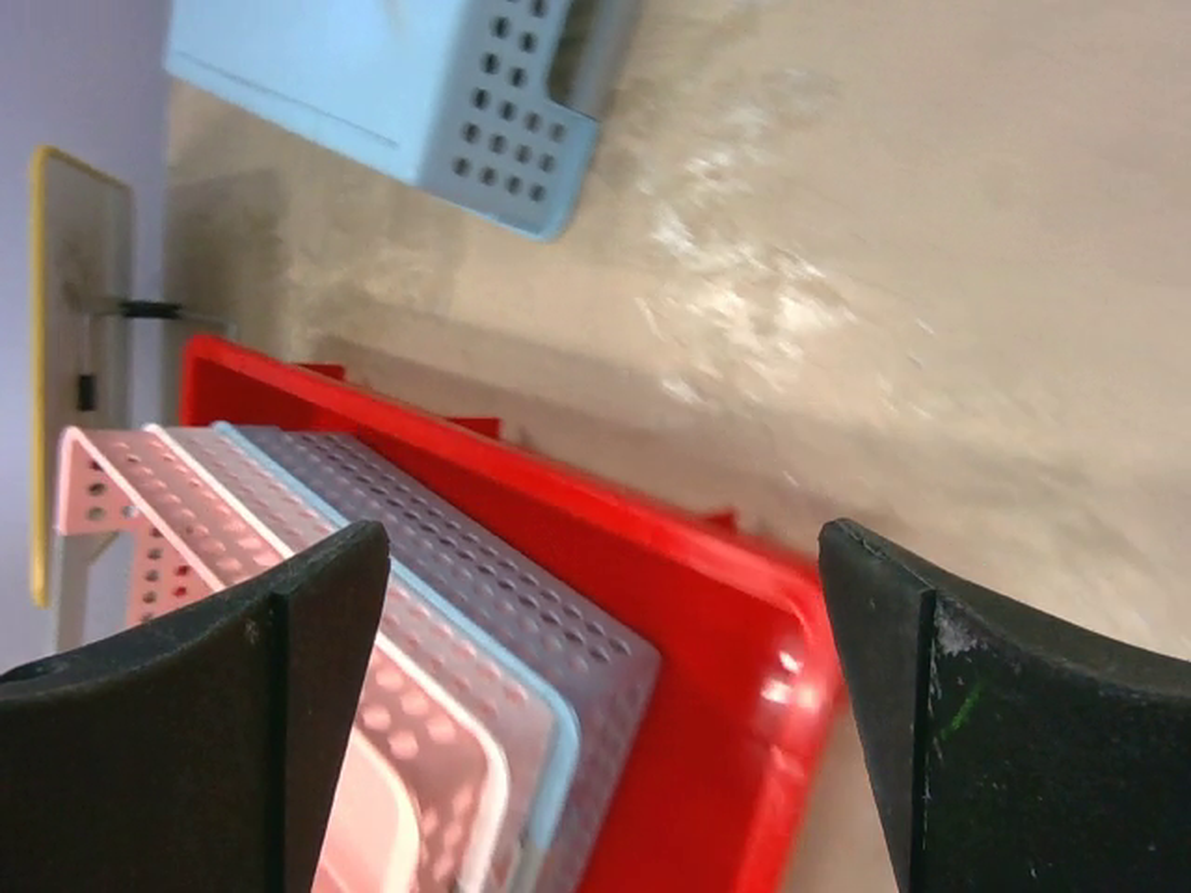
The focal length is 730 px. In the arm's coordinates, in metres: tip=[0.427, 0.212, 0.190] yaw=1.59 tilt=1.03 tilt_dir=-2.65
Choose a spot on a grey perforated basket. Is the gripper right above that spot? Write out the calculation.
Grey perforated basket: pixel (588, 655)
Spot straight below the gripper: (871, 488)
Offset right in the image ≈ -0.104 m
Offset up in the image ≈ -0.073 m
Image right, in the arm's axes = (cos(yaw), sin(yaw)) = (cos(1.59), sin(1.59)) = (-0.019, 1.000)
Image up, in the arm's axes = (-sin(yaw), cos(yaw)) = (-1.000, -0.019)
Move = offset right × image right + offset up × image up = -0.104 × (-0.019, 1.000) + (-0.073) × (-1.000, -0.019) = (0.075, -0.103) m
Target = tip + move = (0.427, 0.212) + (0.075, -0.103) = (0.502, 0.109) m
Distance to move = √(0.075² + (-0.103)²) = 0.127 m
Lined up (within 0.02 m)? 0.127 ≥ 0.02, so no
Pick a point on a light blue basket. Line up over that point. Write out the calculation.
Light blue basket: pixel (428, 92)
Spot straight below the gripper: (871, 488)
Offset right in the image ≈ -0.148 m
Offset up in the image ≈ 0.162 m
Image right, in the arm's axes = (cos(yaw), sin(yaw)) = (cos(1.59), sin(1.59)) = (-0.019, 1.000)
Image up, in the arm's axes = (-sin(yaw), cos(yaw)) = (-1.000, -0.019)
Move = offset right × image right + offset up × image up = -0.148 × (-0.019, 1.000) + 0.162 × (-1.000, -0.019) = (-0.159, -0.151) m
Target = tip + move = (0.427, 0.212) + (-0.159, -0.151) = (0.268, 0.061) m
Distance to move = √((-0.159)² + (-0.151)²) = 0.219 m
Lined up to begin with (within 0.02 m)? 0.219 ≥ 0.02, so no
